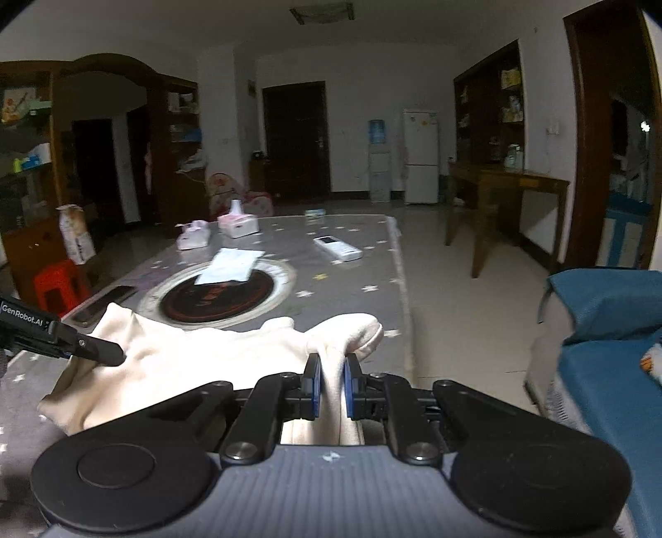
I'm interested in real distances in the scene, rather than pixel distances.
Input: Calculate the distance from the point at (x=535, y=377) to the point at (x=110, y=272). Round it.
Output: approx. 3.1 m
Input: Which is closer to the camera if you compare the point at (x=519, y=194) and the point at (x=131, y=188)?
Output: the point at (x=519, y=194)
Input: How much more distant from the viewpoint is the point at (x=494, y=255) than the point at (x=255, y=395)? Round it.
Output: approx. 2.4 m
